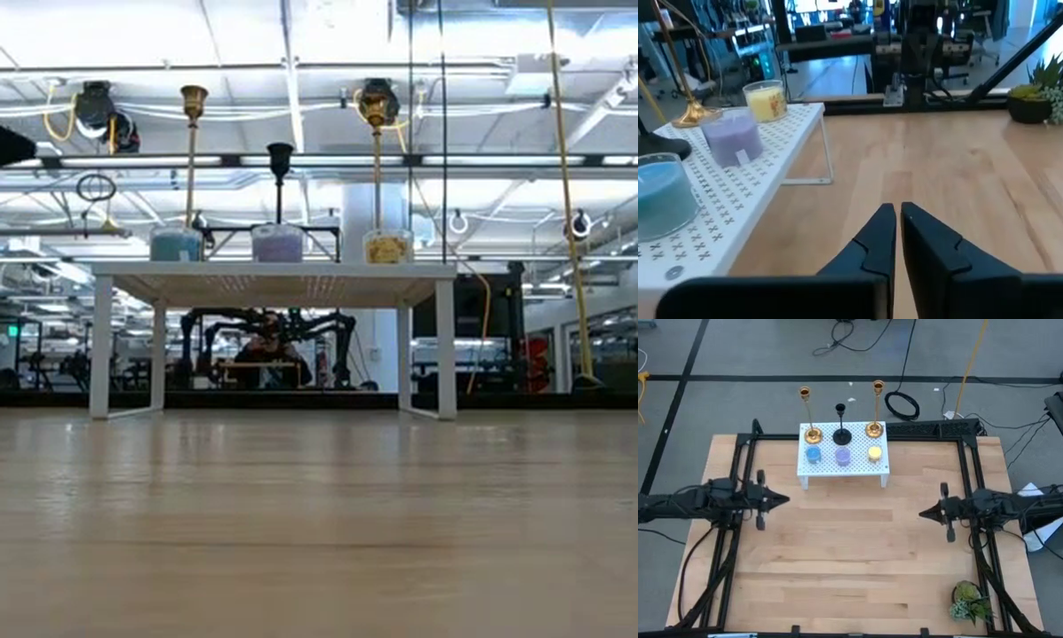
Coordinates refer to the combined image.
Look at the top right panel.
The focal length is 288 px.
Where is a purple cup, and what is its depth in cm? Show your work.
Position in the image: (734, 140)
Endpoints: (709, 148), (756, 127)
Span in the image = √((756 - 709)² + (148 - 127)²) = 51 px
Actual span ≈ 4.8 cm
Distance from the camera = focal length × actual span / span in the image = 288 × 4.8 / 51 = 27.1 cm
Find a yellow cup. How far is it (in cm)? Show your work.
Position in the image: (766, 100)
Endpoints: (747, 104), (784, 98)
Span in the image = √((784 - 747)² + (104 - 98)²) = 37 px
Actual span ≈ 4.8 cm
Distance from the camera = focal length × actual span / span in the image = 288 × 4.8 / 37 = 37.4 cm
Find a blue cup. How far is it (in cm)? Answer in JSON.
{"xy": [648, 195], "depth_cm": 18.3}
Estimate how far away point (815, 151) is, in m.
0.601
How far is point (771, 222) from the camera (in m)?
0.415
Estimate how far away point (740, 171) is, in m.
0.271
